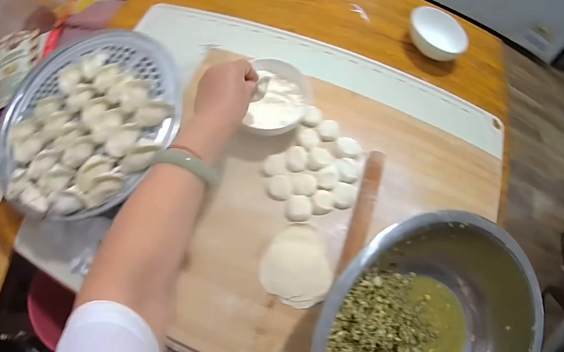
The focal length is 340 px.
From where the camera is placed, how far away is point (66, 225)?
0.474 metres

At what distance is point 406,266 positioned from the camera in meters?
0.459

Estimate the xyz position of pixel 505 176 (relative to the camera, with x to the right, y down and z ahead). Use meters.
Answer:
(0.452, -0.003, 0.572)

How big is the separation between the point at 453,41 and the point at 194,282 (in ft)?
2.401

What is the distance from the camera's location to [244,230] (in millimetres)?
486

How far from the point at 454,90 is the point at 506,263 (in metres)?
0.387

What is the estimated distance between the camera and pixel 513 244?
14.92 inches

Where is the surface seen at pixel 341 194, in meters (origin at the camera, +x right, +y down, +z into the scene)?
(0.090, 0.027, 0.507)

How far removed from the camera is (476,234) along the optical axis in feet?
1.280

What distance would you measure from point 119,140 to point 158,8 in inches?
16.54

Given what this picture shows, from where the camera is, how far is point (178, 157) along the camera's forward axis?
0.322 meters

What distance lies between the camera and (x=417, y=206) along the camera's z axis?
0.515 metres

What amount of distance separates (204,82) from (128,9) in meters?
0.483

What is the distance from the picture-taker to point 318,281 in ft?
1.523

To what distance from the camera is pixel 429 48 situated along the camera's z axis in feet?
1.949

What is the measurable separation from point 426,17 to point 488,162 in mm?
448

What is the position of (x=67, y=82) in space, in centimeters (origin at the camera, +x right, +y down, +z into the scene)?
(-32.5, -14.9, 43.3)

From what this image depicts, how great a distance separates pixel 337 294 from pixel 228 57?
17.96 inches
